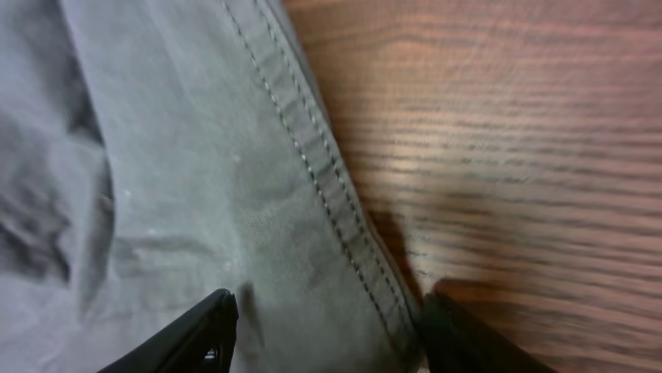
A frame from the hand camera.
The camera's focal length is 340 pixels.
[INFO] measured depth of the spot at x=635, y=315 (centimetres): 8.8
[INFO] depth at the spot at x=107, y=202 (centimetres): 13.6
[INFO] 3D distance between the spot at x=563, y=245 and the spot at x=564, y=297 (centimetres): 1.5
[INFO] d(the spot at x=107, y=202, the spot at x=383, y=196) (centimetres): 11.1
